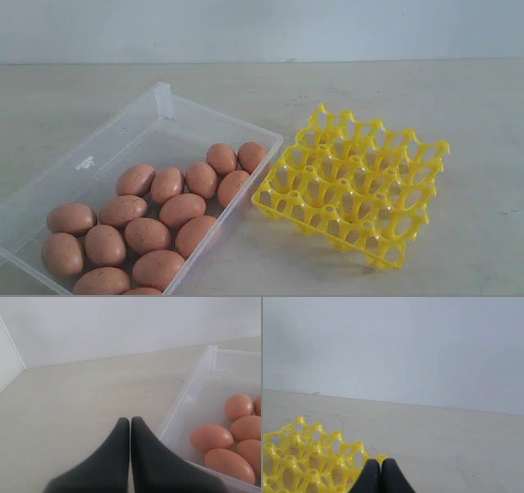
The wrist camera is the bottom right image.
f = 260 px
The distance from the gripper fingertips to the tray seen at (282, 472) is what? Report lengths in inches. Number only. 12.4
